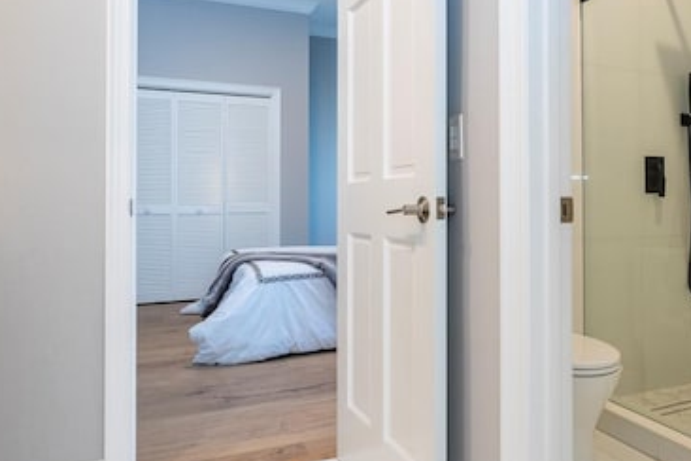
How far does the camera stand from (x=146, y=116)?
516 centimetres

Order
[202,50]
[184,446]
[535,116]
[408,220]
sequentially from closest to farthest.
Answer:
[535,116] → [408,220] → [184,446] → [202,50]

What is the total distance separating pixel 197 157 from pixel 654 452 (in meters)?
4.45

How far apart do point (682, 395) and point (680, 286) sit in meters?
0.47

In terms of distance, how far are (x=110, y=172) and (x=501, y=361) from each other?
4.28 ft

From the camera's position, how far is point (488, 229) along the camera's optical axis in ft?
4.43

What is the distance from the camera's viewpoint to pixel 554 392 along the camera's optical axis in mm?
1218

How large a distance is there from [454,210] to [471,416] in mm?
534

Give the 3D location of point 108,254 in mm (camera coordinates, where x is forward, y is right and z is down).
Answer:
(1842, -717, 66)

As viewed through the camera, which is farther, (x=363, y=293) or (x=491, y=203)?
(x=363, y=293)

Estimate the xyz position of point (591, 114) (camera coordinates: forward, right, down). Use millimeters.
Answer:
(2259, 1054, -495)

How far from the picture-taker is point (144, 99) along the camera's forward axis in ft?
16.9

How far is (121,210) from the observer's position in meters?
1.85

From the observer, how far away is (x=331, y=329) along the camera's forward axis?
3.55 metres

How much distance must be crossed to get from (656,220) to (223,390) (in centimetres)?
218

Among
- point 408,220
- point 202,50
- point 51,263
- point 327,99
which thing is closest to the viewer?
point 408,220

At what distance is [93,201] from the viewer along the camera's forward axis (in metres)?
1.83

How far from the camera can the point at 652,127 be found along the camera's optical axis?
2307mm

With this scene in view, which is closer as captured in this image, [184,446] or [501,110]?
[501,110]

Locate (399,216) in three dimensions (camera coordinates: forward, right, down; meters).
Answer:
(1.57, 0.16, -0.04)

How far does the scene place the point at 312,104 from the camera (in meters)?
6.20

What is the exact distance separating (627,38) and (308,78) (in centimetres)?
396

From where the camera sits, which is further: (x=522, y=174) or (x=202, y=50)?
(x=202, y=50)
